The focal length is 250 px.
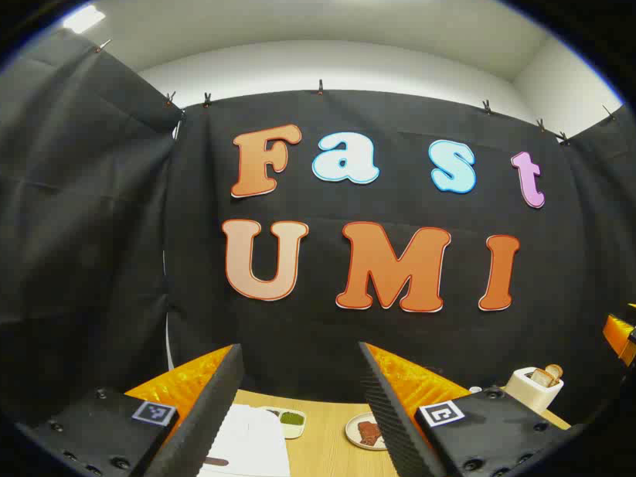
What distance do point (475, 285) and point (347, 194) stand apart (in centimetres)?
58.2

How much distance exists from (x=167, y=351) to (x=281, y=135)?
117.9 centimetres

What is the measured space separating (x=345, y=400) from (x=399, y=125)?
121.0 cm

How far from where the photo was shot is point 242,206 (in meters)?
0.899

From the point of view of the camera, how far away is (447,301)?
2.405ft

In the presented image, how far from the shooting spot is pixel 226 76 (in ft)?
3.376

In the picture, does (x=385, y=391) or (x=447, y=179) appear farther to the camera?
(x=447, y=179)

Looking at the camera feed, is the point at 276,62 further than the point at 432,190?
Yes

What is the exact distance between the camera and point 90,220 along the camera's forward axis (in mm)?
527

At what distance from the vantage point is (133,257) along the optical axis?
0.732 m

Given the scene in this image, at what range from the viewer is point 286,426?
0.498 metres

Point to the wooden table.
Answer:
(328, 461)

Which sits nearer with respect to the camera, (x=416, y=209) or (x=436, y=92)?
(x=416, y=209)

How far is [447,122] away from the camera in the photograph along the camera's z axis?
812 mm

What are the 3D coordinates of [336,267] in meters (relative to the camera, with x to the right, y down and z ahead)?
(0.062, 0.109, 0.806)

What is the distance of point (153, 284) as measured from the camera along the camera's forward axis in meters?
0.832

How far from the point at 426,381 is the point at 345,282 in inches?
27.90

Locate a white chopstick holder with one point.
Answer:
(533, 387)

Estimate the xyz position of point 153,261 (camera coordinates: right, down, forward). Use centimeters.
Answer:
(-66.8, 10.2, 84.2)

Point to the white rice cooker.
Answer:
[243, 461]
